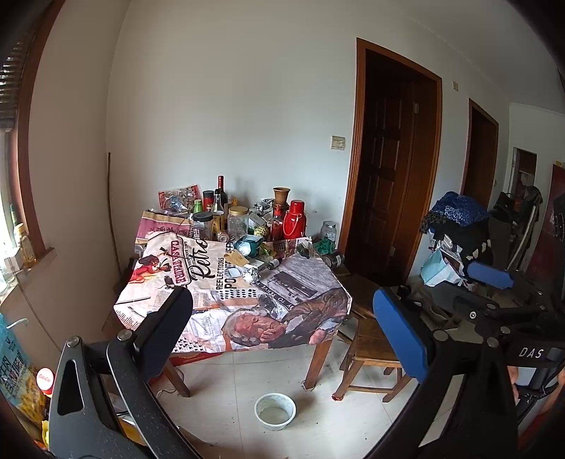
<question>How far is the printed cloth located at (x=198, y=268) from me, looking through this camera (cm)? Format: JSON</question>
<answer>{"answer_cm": 76}</answer>
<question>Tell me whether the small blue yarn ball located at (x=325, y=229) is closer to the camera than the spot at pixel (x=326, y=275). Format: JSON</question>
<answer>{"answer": null}</answer>
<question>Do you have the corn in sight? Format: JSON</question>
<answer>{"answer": false}</answer>
